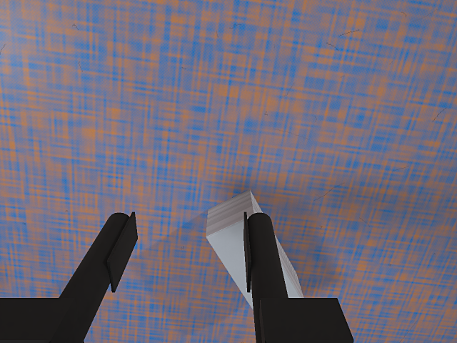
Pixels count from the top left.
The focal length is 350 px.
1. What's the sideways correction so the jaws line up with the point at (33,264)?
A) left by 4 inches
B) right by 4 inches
A
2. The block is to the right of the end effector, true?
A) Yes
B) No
A
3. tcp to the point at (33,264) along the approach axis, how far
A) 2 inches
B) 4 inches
A
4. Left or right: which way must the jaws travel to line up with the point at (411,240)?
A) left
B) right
B
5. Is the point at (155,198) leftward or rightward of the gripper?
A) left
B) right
A
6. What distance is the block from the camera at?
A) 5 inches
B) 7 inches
B
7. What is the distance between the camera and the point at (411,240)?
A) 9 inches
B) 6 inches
A
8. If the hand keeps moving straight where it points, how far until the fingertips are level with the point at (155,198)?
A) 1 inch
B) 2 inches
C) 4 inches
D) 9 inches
B
